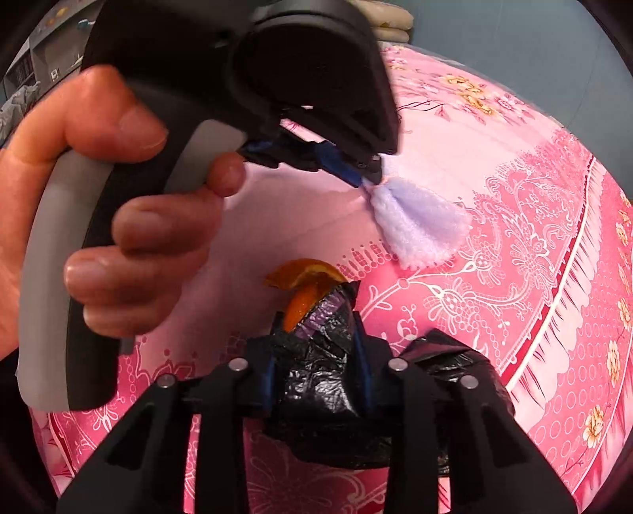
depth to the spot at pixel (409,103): 302 millimeters
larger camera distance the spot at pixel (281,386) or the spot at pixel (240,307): the spot at pixel (240,307)
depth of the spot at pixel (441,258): 147 millimeters
